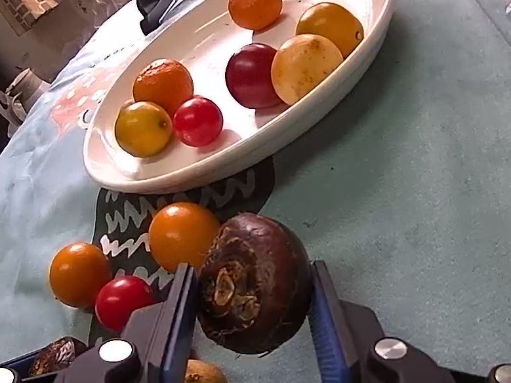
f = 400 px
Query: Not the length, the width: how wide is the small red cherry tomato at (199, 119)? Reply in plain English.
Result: Measured across, the small red cherry tomato at (199, 119) comes to 2.9 cm.
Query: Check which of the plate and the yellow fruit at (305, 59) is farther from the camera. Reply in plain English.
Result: Seen from the camera, of the plate and the yellow fruit at (305, 59) the further one is the plate.
